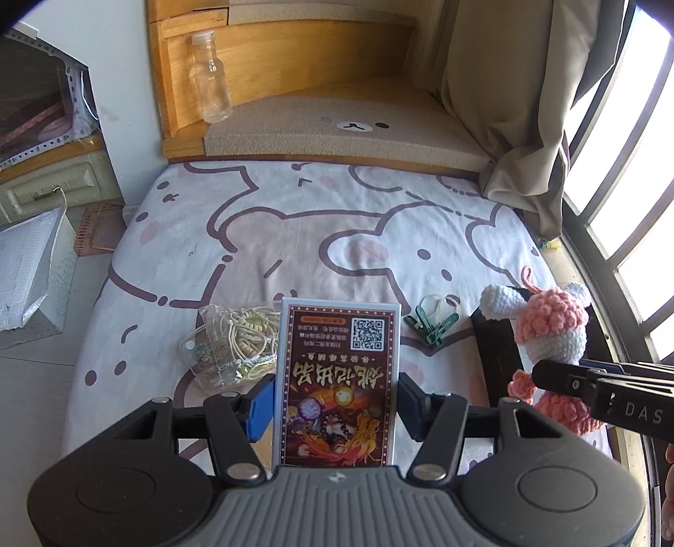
Please give distance of the tan cushion @ (337,130) from the spot at (207,459).
Options: 104 cm | 27 cm | 53 cm
53 cm

camera distance: the curtain @ (505,105) less than the spot at (207,459)?
Options: Yes | No
No

How far away does the cartoon-print sheet @ (294,219) sit from the point where this was shot?
Options: 44 cm | 76 cm | 133 cm | 232 cm
44 cm

How far is the tan cushion @ (337,130) from me, looking through this camera?
Options: 50 cm | 23 cm
50 cm

